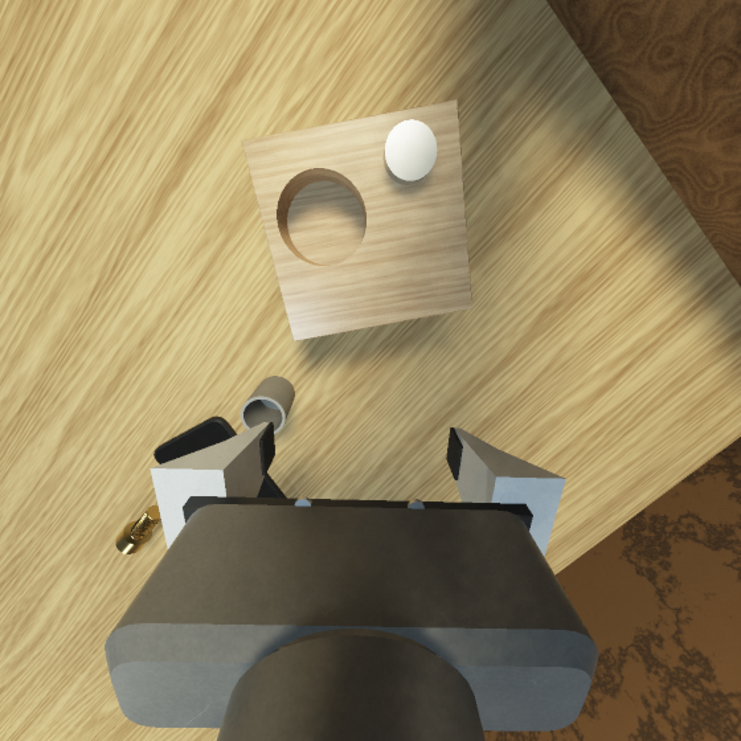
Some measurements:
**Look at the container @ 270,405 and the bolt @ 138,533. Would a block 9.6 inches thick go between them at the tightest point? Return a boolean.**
false

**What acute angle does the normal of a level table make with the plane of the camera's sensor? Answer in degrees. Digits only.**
71

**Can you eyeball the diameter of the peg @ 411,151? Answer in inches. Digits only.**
1.0

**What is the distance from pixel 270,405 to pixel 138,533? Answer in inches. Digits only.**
6.9

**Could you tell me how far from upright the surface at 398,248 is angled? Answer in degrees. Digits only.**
90

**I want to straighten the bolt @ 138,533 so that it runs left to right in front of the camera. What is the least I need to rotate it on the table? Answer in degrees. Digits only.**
47

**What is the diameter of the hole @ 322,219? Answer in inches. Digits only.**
2.0

